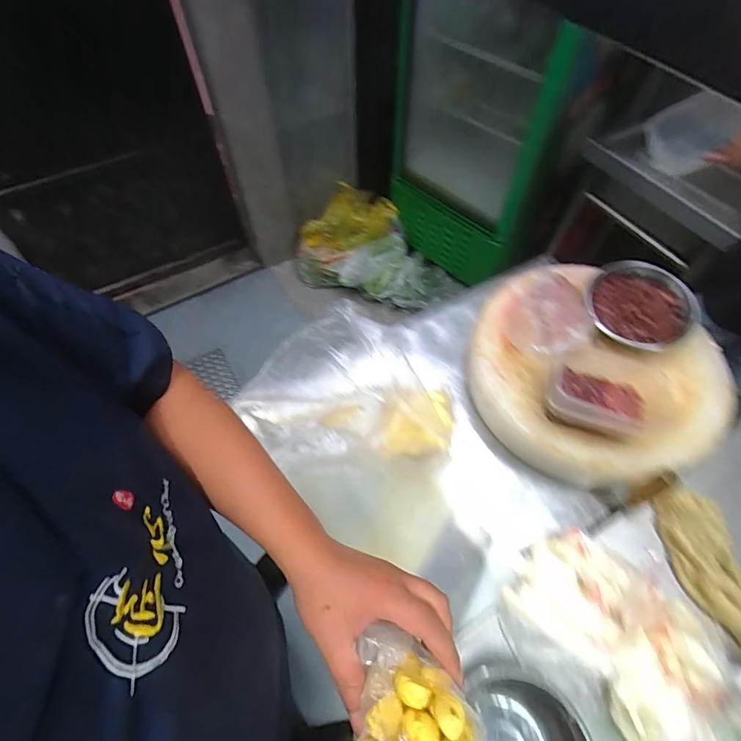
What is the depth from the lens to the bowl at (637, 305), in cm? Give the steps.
Edges: (588, 307), (700, 307)
Real span across the view ≈ 19.8 cm
Apparent span = 700 - 588 = 112 px
Focal length ≈ 410 px
Distance = focal length × real span / apparent span = 410 × 19.8 / 112 = 72.5 cm
